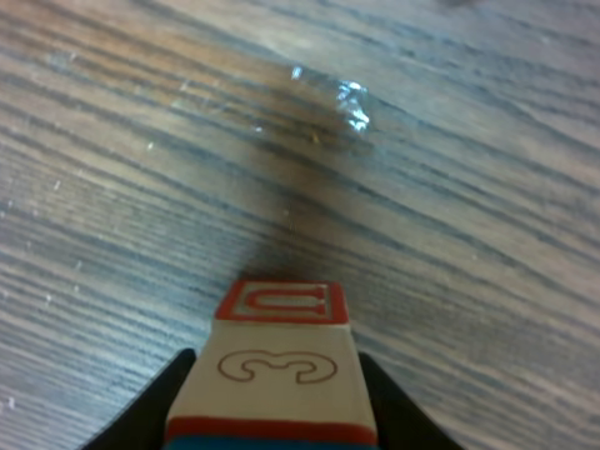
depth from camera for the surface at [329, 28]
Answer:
approx. 4.1 inches
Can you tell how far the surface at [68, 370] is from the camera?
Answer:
approx. 4.8 inches
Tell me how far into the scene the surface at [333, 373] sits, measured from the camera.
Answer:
approx. 2.8 inches
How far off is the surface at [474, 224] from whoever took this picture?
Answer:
approx. 4.4 inches
